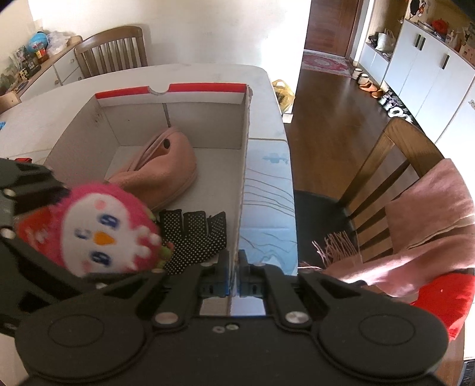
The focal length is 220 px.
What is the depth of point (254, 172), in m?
0.297
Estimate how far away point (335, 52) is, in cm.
214.8
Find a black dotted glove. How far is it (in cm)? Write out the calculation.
Pixel: (195, 237)
Opposite edges: (171, 242), (226, 237)
Size in the image = sqrt((226 - 171)**2 + (242 - 237)**2) = 55 px
Physical size ~ 6.0 cm
Distance = focal length * physical size / size in the image = 220 * 6.0 / 55 = 24.0 cm
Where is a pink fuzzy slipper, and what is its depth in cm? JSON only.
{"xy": [160, 169], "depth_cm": 23.2}
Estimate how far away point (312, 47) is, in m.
2.150
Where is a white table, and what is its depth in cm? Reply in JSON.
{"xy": [207, 74], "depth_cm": 43.9}
